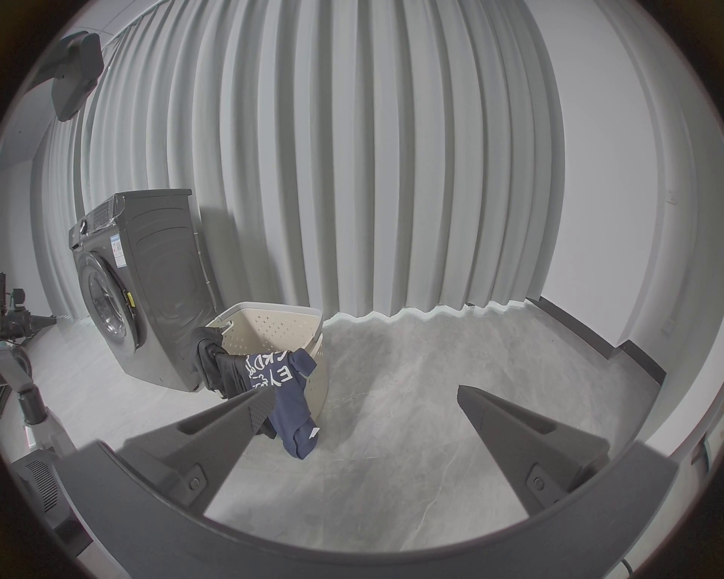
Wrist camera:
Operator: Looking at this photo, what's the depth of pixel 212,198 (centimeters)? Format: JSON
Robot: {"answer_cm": 83.2}
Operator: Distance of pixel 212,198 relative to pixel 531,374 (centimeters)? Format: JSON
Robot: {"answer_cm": 183.0}
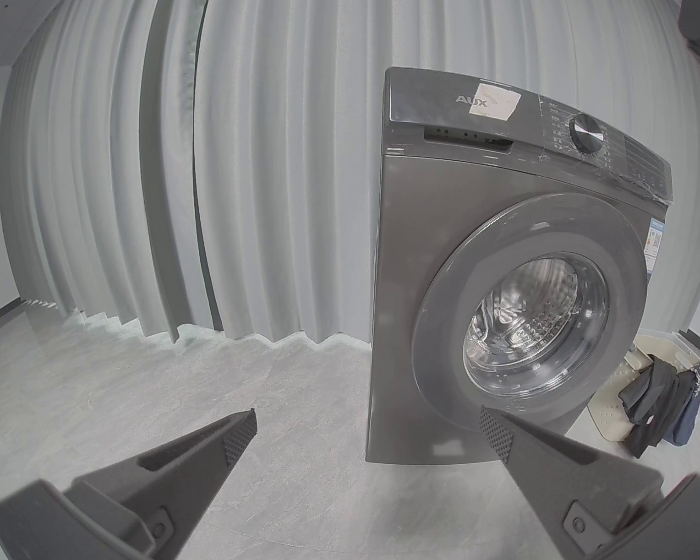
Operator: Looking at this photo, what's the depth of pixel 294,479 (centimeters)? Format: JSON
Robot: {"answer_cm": 50.1}
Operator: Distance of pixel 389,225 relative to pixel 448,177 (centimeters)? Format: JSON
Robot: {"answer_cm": 10.1}
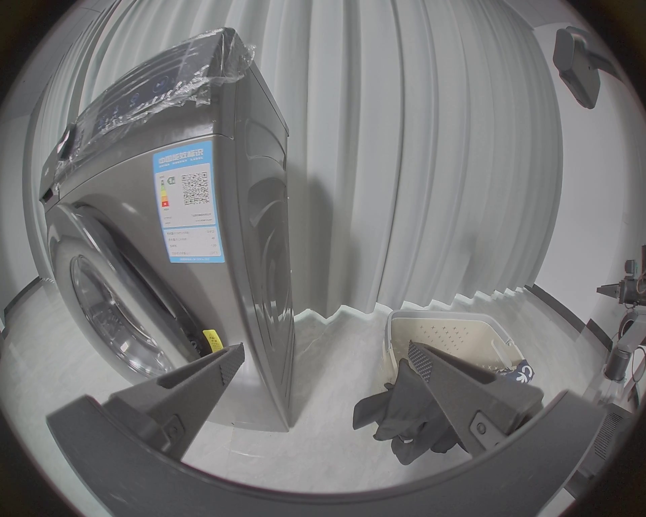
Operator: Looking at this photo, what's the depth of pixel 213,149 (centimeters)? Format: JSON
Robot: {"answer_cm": 11.4}
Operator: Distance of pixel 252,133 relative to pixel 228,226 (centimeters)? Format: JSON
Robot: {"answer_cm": 12.2}
